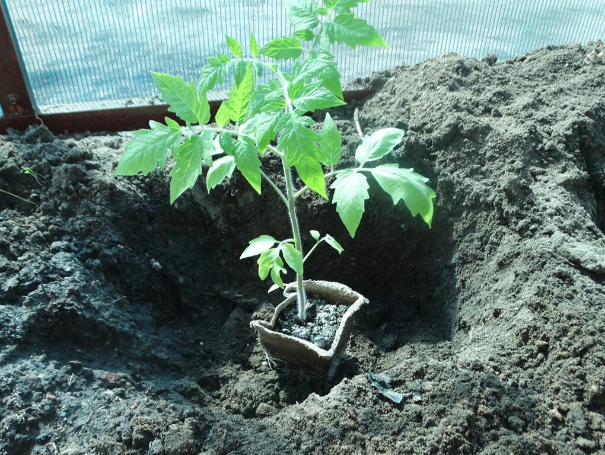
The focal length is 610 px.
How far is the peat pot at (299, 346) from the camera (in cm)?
54.4
